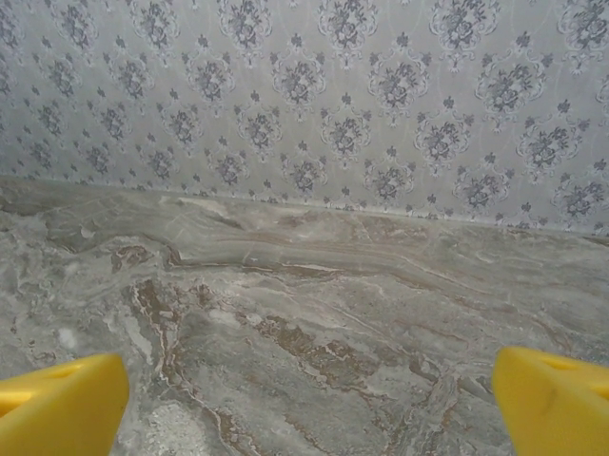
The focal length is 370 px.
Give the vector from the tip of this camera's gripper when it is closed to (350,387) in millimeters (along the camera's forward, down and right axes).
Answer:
(219, 99, 37)

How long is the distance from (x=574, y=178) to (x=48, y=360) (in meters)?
0.595

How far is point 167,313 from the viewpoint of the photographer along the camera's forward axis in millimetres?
386

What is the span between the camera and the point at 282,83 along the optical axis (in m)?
0.448

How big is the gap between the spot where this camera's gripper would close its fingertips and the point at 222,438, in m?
0.240

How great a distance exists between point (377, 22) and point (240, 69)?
17.0 cm

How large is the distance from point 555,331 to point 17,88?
29.94 inches

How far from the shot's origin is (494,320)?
0.355 m

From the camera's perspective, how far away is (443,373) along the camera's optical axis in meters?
0.316

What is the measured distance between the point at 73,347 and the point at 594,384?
0.412 metres

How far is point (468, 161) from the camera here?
451mm

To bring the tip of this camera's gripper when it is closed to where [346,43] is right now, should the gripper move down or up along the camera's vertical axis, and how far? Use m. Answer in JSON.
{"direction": "up", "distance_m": 0.238}

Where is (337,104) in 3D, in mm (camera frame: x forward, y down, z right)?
(448, -150, 38)

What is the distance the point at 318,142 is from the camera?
486mm

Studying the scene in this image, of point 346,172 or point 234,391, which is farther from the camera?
point 346,172

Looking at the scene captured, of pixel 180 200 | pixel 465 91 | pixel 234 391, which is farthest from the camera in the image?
pixel 180 200

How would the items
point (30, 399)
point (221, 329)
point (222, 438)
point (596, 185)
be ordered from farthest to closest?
point (596, 185) → point (221, 329) → point (222, 438) → point (30, 399)

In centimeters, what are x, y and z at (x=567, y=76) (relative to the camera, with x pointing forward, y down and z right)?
(37.2, -15.4, 26.5)

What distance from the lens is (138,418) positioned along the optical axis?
11.85 inches

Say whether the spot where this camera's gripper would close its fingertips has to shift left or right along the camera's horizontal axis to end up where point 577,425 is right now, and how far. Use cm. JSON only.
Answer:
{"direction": "right", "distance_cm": 4.8}

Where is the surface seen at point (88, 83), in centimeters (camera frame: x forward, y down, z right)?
(51.5, -20.4, -30.5)

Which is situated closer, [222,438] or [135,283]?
[222,438]

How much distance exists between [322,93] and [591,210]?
359mm

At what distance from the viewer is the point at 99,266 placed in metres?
0.449

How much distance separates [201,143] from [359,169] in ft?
0.749

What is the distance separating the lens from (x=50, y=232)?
0.510m

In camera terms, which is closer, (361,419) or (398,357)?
(361,419)
